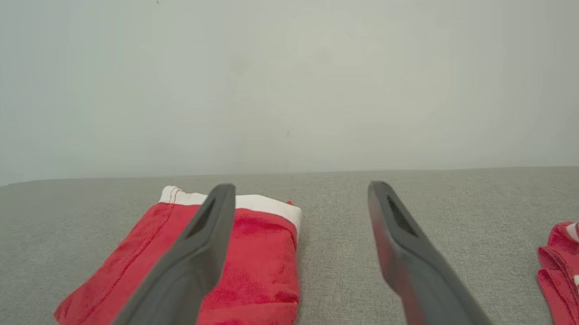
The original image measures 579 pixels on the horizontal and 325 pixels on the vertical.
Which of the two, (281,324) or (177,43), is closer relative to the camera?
(281,324)

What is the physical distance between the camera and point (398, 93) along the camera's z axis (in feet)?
1.832

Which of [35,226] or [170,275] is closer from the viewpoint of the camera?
[170,275]

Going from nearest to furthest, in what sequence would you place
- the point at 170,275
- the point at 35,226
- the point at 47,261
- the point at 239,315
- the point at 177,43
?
the point at 170,275
the point at 239,315
the point at 47,261
the point at 35,226
the point at 177,43

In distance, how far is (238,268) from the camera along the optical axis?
252 mm

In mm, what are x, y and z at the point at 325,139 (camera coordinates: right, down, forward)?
(68, -43, 621)

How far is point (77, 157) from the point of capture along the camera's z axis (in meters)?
0.758

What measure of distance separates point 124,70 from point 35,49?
18.1 cm

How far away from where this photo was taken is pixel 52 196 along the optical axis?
51.7cm

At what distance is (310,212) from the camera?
1.222ft

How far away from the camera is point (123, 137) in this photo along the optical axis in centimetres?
71.2

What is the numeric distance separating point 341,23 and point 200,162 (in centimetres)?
38.4

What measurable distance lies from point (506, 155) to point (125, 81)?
28.04 inches

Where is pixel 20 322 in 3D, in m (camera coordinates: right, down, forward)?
(-0.236, 0.140, 0.289)

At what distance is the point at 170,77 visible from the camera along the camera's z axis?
0.633 meters

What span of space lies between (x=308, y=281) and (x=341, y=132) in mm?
377

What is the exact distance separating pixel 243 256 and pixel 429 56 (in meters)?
0.442

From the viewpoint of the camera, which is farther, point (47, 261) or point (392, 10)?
point (392, 10)

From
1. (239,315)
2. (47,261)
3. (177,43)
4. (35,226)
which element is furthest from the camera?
(177,43)

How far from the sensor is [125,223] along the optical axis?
0.406 metres

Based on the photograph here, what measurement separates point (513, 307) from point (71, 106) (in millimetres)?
803

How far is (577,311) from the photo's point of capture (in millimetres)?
202

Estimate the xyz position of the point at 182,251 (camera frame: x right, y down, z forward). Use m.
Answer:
(-0.026, 0.022, 0.081)
